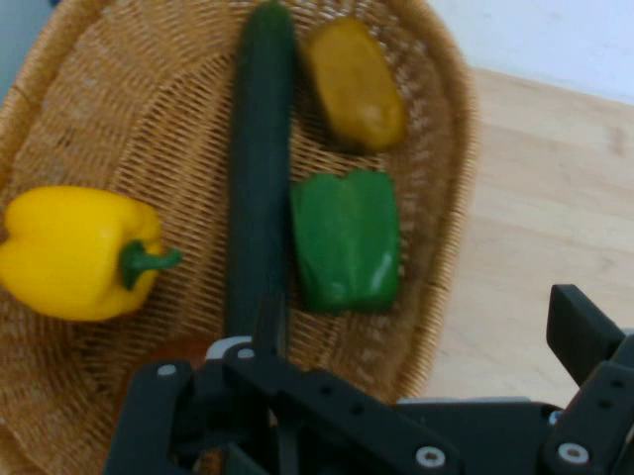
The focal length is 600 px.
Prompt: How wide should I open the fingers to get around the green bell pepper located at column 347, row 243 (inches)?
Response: Measured across, the green bell pepper located at column 347, row 243 comes to 2.4in.

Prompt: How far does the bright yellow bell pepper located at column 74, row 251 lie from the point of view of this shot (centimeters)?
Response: Seen from the camera, the bright yellow bell pepper located at column 74, row 251 lies at a depth of 31.9cm.

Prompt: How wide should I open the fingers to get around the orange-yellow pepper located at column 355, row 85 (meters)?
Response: For the orange-yellow pepper located at column 355, row 85, the width is 0.049m.

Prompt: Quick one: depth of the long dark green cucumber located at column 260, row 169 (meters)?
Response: The long dark green cucumber located at column 260, row 169 is at a depth of 0.365m.

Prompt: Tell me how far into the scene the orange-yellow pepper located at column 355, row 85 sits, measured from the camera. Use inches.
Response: The distance from the camera to the orange-yellow pepper located at column 355, row 85 is 15.0in.

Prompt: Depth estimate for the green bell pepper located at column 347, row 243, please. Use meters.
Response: Relative to the camera, the green bell pepper located at column 347, row 243 sits at a depth of 0.334m.

